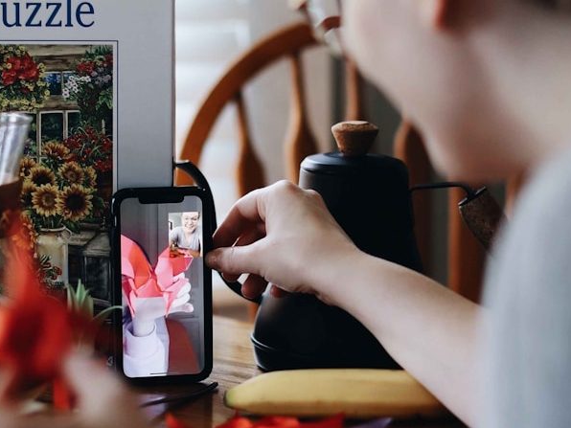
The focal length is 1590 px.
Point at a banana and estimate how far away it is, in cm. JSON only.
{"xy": [334, 394], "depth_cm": 119.2}
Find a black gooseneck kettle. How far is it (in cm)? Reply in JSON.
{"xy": [373, 231], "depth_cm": 131.6}
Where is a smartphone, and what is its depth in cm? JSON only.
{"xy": [163, 284], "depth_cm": 129.8}
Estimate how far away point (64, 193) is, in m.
1.310
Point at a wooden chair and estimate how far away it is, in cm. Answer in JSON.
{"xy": [306, 144], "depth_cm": 206.4}
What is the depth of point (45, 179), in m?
1.308
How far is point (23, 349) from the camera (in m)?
0.874
